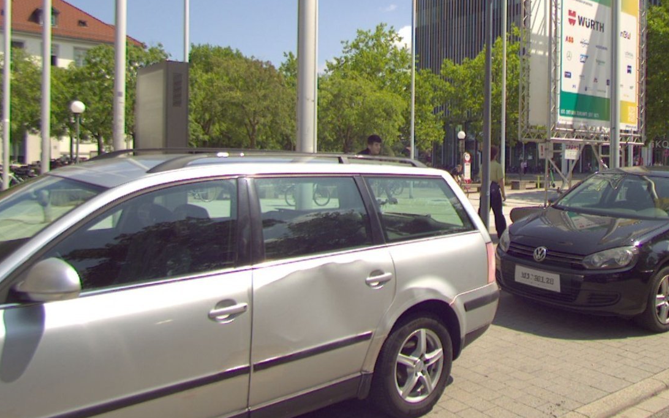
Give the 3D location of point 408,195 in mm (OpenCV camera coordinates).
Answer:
(3613, -636, 28980)

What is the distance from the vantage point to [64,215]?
2540mm

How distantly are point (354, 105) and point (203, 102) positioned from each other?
7385 mm

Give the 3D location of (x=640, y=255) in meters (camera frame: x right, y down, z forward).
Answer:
(2.72, 0.40, 5.22)

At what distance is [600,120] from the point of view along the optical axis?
11277mm

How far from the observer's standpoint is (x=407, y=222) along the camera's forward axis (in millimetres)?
15119

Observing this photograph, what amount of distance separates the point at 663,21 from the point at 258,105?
1907cm

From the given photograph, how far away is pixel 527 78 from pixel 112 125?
7171 mm

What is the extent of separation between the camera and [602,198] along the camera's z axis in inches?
295

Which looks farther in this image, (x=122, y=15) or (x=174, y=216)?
(x=122, y=15)

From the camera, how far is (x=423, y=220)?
16.1 m

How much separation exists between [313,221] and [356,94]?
29.1 m

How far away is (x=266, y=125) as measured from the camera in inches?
1064

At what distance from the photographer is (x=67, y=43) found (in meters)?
54.0

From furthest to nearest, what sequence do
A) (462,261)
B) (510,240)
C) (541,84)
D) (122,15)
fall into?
(541,84)
(122,15)
(462,261)
(510,240)

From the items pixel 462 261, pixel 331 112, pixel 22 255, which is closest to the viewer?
pixel 22 255

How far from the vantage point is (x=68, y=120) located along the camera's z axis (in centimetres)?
2437

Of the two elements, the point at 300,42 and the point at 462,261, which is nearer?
the point at 300,42

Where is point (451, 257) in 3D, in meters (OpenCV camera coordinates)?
(1.73, 0.69, 8.92)

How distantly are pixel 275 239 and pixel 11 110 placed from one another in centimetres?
2008

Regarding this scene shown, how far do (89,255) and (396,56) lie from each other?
4686cm

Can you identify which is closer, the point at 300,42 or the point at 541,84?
the point at 300,42

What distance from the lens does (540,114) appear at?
11.2 meters
